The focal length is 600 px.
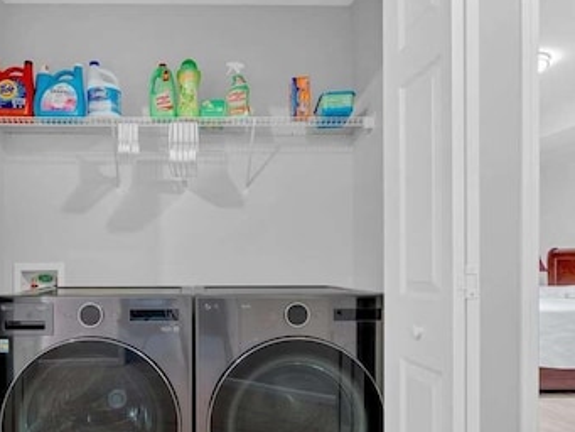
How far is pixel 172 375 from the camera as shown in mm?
1908

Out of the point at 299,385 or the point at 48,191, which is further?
the point at 48,191

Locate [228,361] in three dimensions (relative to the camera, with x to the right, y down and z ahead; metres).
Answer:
(-0.20, 0.48, 1.95)

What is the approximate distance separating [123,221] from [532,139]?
5.22 feet

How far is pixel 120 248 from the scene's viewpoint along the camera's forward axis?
2.57 metres

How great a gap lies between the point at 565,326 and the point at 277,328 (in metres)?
3.88

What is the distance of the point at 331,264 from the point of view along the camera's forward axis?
273 cm

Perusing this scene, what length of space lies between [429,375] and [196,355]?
74 centimetres

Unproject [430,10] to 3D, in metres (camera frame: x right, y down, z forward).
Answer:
(0.35, -0.52, 1.66)

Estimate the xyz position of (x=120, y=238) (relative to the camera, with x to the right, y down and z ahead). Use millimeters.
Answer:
(-737, 99, 2570)

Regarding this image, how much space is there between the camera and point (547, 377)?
17.0 feet

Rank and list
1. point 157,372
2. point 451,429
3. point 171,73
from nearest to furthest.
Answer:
point 451,429 → point 157,372 → point 171,73

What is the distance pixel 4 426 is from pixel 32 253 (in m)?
0.91

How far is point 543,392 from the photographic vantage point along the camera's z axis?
5186 millimetres

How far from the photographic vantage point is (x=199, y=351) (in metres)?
1.94

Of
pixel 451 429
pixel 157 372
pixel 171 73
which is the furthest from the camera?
pixel 171 73

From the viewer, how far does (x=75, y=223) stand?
2.54m

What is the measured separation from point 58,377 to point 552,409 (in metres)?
4.00

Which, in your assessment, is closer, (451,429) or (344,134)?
(451,429)

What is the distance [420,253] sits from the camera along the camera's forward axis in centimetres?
168

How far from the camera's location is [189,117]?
2383 mm

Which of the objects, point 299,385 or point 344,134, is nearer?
point 299,385

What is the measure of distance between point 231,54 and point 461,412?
6.09 ft
